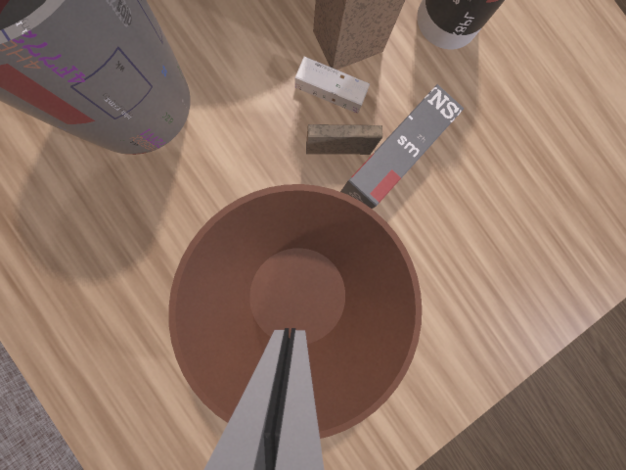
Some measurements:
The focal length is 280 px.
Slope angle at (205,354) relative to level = 57°
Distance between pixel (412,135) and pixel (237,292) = 155 millimetres
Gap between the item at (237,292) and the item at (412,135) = 12 millimetres
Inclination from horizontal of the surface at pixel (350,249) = 56°
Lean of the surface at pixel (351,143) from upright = 0°
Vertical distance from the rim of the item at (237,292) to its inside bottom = 48 millimetres
